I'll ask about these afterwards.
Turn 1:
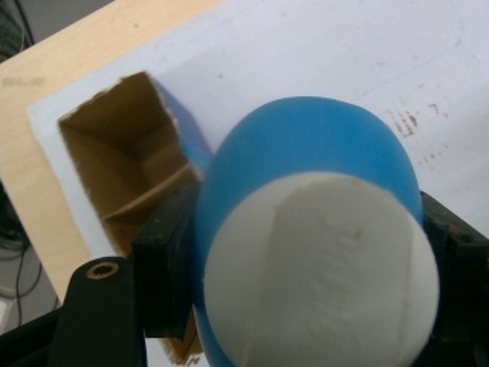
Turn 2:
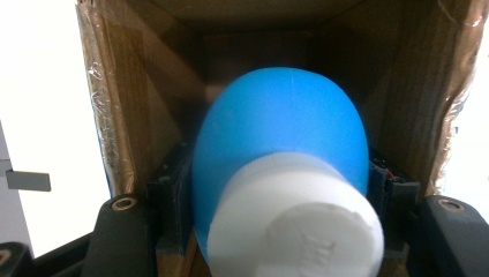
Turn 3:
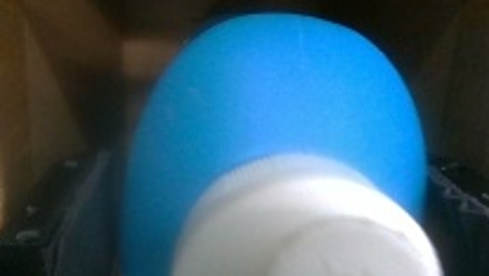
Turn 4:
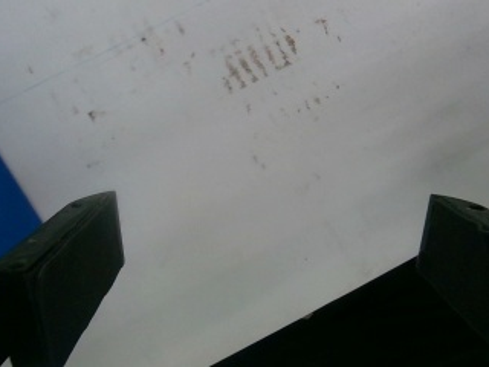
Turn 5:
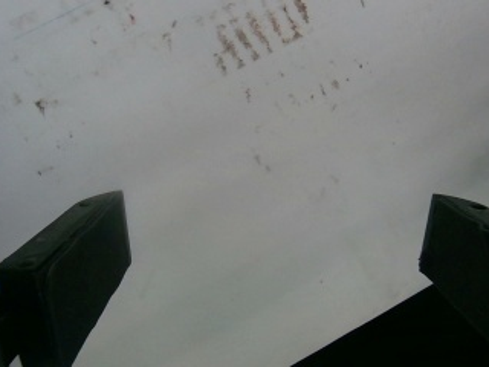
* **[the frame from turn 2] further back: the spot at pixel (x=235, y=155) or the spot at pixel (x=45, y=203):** The spot at pixel (x=45, y=203)
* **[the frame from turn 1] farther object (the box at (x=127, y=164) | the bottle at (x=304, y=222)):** The box
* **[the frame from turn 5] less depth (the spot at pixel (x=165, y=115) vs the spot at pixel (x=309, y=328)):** The spot at pixel (x=165, y=115)
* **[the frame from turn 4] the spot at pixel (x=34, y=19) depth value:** 25.8 cm
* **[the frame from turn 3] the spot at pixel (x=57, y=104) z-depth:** 11.0 cm
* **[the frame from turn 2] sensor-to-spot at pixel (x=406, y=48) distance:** 8.7 cm
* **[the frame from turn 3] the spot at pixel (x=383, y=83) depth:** 8.5 cm
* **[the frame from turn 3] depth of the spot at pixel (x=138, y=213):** 7.9 cm
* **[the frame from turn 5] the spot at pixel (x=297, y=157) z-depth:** 23.9 cm
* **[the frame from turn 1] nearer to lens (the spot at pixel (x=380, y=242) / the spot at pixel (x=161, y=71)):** The spot at pixel (x=380, y=242)
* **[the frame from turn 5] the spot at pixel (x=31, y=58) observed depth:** 20.1 cm
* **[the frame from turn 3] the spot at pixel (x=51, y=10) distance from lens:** 12.2 cm
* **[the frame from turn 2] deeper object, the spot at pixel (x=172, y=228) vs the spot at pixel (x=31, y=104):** The spot at pixel (x=31, y=104)
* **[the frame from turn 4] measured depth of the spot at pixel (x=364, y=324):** 37.6 cm
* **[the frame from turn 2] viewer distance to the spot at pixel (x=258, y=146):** 7.1 cm
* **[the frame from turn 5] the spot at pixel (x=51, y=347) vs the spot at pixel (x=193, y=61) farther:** The spot at pixel (x=193, y=61)
